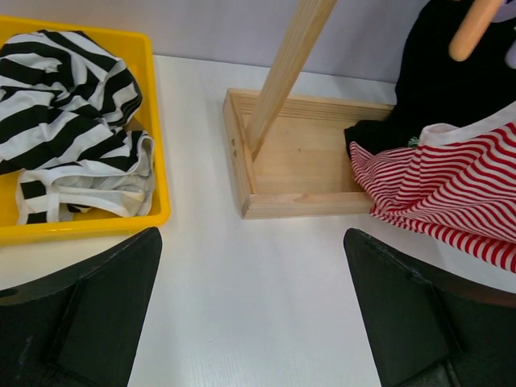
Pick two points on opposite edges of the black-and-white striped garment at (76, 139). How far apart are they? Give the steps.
Physical span ~ 24.2 cm
Opposite edges: (74, 31), (78, 212)
Span in pixels = sqrt((78 - 74)**2 + (212 - 31)**2) = 181 px
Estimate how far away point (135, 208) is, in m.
0.41
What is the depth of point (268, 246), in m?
0.48
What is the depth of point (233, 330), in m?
0.40
